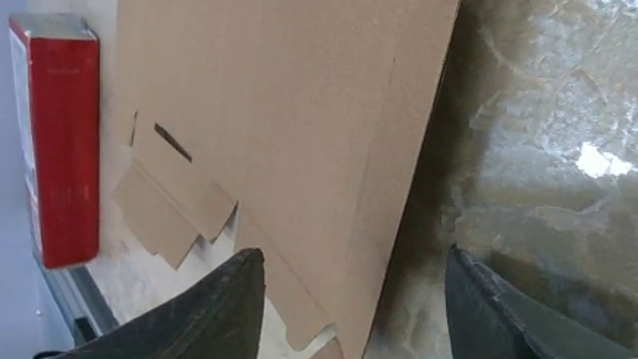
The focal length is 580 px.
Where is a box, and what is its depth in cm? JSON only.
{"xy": [55, 49], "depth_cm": 35.6}
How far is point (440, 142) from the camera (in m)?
0.155
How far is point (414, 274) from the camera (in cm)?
17.2
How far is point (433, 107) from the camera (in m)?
0.145
